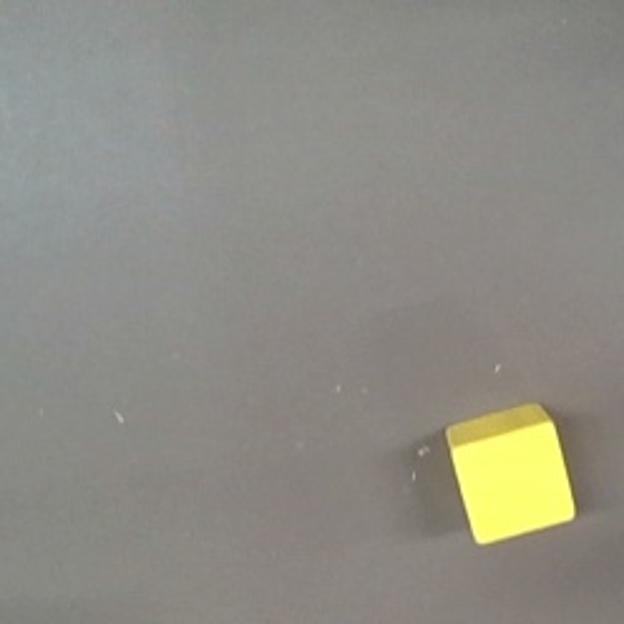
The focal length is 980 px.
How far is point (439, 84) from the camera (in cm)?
45.4
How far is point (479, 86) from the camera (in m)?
0.455
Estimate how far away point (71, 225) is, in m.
0.465
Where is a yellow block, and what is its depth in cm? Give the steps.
Location: (509, 474)
Opposite edges: (495, 414), (529, 533)
Size in the image = √((529 − 495)² + (533 − 414)²) = 124 px
Real size ≈ 5.9 cm
Depth = focal length × real size / size in the image = 980 × 5.9 / 124 = 46.6 cm
